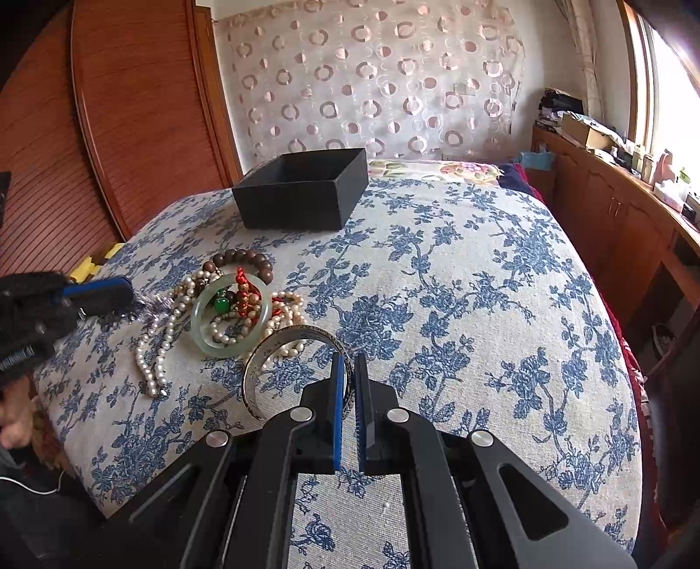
How far from the camera would you say the black box @ (302, 194) is (inches)? Round it. Format: JSON
Answer:
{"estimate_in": 10}
delta depth the spot at pixel (203, 202) vs the spot at pixel (150, 249) (inches)? Round it. Format: JSON
Answer:
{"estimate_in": 4}
Depth of the spot at pixel (394, 200) from the viewer (inches)? Round it. Format: JSON
Answer:
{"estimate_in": 13}
What's the depth to the spot at pixel (539, 261) (inches)? Round it. Format: JSON
Answer:
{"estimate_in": 8}
Find the distance between the spot at pixel (363, 418) and the camera. In inches, please. Round it. Format: JSON
Answer:
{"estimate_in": 3}
Camera-wise, the spot at pixel (261, 450) or the spot at pixel (552, 460), which is closer? Format: JSON
Answer:
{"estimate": "spot at pixel (261, 450)"}
